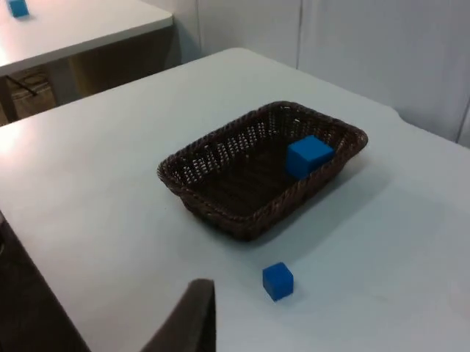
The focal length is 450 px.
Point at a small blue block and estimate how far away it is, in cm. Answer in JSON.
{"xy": [277, 279], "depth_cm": 52.1}
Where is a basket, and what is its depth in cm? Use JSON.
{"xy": [229, 177], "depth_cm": 70.9}
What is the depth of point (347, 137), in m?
0.706
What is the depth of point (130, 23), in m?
1.312
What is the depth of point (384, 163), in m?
0.742
